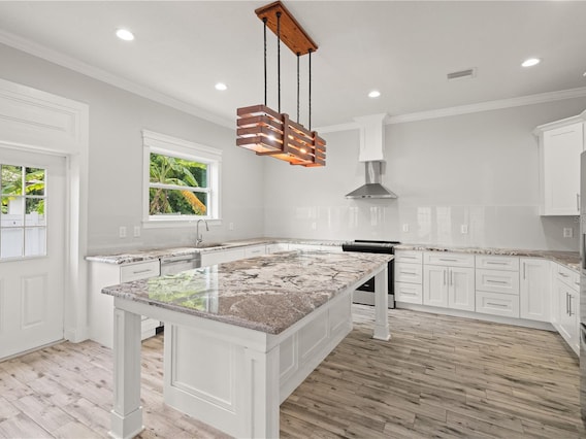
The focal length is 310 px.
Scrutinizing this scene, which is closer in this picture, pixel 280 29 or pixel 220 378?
pixel 220 378

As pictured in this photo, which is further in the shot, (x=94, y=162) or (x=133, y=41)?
(x=94, y=162)

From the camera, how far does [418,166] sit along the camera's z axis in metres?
4.76

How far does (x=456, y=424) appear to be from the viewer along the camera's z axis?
6.45 feet

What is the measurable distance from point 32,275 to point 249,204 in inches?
132

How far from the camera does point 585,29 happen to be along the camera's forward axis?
259 centimetres

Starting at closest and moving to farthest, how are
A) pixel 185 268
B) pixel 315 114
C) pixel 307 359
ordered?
1. pixel 307 359
2. pixel 185 268
3. pixel 315 114

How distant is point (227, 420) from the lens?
70.0 inches

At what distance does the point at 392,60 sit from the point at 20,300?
4.18 metres

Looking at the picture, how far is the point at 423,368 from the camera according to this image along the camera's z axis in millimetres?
2667

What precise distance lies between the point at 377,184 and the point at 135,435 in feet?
13.8

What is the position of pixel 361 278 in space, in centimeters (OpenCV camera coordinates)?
(47, 41, 219)

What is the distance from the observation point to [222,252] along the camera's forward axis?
13.3 ft

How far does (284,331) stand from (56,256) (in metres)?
2.91

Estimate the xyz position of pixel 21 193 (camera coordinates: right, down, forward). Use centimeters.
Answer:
(-253, -25, 278)

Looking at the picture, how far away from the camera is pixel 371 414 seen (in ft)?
6.66

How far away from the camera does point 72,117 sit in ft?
9.82

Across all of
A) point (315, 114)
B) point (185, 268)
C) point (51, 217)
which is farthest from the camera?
point (315, 114)

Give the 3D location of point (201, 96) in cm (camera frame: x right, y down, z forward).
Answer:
(-117, -157, 391)

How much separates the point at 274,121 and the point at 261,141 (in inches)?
7.6

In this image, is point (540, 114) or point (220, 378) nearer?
point (220, 378)

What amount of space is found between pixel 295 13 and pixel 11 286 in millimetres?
3357

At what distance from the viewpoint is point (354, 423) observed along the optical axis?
1.94 meters
